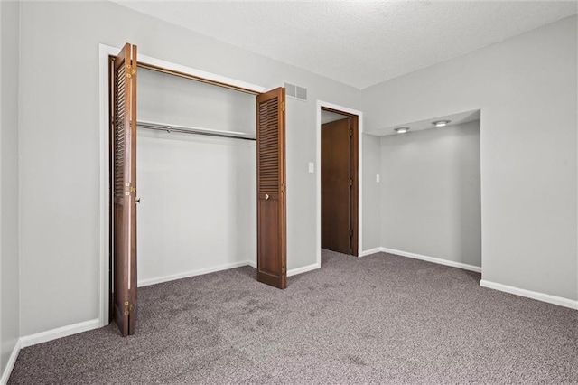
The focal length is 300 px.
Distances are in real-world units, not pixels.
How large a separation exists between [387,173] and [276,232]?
254cm

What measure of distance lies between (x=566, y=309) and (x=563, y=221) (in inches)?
30.9

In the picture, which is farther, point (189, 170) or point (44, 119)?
point (189, 170)

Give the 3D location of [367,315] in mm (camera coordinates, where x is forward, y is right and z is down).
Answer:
(2496, 660, 1041)

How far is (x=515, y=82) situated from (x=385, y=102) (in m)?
1.60

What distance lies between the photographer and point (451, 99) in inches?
141

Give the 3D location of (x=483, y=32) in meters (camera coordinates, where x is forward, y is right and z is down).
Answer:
(2.98, 1.97, -1.61)

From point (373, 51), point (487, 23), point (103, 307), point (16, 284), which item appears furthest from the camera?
point (373, 51)

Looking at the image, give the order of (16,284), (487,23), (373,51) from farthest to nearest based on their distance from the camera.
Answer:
(373,51) → (487,23) → (16,284)

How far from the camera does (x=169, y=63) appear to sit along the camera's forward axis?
2.78m

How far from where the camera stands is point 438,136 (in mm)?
4223

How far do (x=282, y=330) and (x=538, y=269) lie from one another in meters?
2.59

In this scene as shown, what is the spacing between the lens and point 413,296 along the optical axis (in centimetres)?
293

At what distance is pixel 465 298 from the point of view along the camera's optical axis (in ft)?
9.47

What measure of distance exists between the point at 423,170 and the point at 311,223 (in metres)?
1.92

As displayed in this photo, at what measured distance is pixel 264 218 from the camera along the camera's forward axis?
11.1 ft

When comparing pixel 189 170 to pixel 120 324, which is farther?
pixel 189 170

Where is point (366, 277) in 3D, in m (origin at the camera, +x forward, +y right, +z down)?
(3.59, 0.94, 1.03)

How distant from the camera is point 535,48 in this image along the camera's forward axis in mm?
2914

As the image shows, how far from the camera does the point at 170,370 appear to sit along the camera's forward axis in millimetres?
1759

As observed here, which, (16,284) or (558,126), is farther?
(558,126)

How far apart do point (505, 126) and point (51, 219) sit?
13.9ft

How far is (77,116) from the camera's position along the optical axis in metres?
2.27
